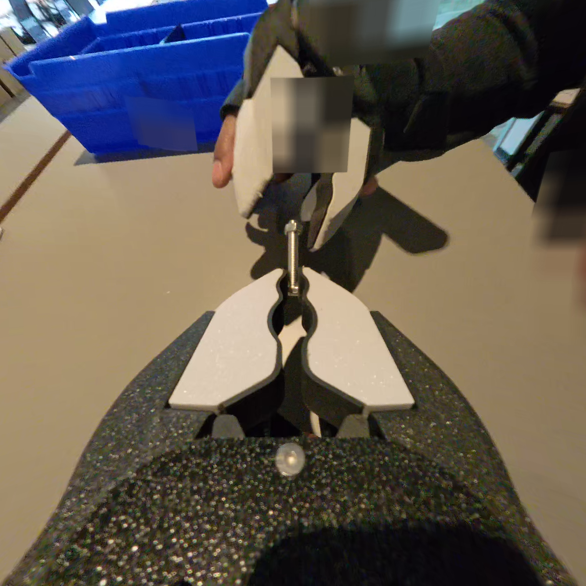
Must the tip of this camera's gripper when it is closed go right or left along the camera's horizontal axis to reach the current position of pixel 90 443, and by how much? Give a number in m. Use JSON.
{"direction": "left", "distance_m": 0.046}

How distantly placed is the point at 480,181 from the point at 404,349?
26.8 centimetres

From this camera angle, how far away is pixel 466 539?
0.134 feet

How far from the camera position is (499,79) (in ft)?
0.818

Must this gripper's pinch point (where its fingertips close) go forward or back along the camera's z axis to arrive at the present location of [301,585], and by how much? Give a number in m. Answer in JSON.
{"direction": "back", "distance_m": 0.108}

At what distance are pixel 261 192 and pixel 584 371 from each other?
0.741 ft

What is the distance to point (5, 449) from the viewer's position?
6.55 inches

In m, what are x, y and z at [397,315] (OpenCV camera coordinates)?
(0.080, 0.017, 0.187)

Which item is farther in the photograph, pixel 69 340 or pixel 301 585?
pixel 69 340

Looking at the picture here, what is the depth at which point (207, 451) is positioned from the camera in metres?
0.051

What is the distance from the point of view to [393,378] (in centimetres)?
7.2

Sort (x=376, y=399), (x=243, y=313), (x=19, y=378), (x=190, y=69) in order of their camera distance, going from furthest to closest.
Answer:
(x=190, y=69)
(x=19, y=378)
(x=243, y=313)
(x=376, y=399)

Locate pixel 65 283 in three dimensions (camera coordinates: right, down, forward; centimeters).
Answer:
(-22.1, -0.9, 23.8)

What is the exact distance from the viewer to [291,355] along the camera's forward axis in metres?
0.180

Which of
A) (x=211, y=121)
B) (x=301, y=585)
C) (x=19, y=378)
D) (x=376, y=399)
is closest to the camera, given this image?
(x=301, y=585)

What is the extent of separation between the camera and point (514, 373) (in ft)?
0.519

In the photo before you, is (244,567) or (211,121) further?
(211,121)

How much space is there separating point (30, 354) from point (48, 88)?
1.000ft

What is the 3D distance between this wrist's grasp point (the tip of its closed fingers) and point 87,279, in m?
0.220

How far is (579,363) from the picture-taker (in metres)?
0.158

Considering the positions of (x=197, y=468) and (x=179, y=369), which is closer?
(x=197, y=468)

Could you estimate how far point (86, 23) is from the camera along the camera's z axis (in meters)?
0.373

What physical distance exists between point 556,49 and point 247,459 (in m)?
0.416

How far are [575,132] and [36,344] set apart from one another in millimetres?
501

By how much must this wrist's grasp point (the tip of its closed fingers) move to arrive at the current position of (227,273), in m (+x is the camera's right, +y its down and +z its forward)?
(-0.059, -0.008, 0.081)

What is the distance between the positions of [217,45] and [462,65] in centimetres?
24.7

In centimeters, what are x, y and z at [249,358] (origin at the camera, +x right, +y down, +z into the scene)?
(-1.4, 2.0, 7.7)
